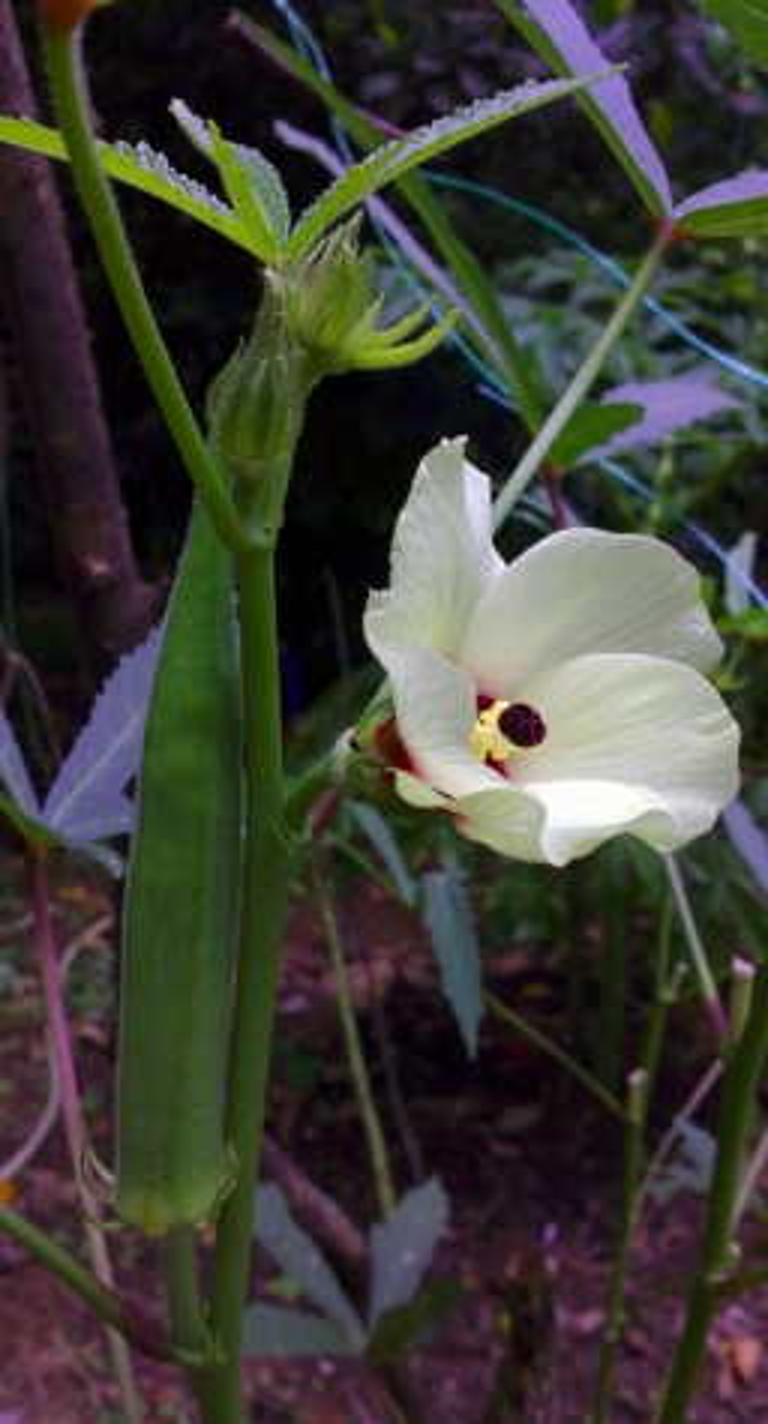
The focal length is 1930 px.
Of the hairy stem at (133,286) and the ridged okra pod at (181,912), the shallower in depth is the hairy stem.
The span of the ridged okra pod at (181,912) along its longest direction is 0.157 metres.
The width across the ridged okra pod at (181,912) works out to 0.023 metres.
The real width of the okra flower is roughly 0.080 metres.
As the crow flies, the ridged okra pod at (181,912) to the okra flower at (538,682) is 0.094 metres.
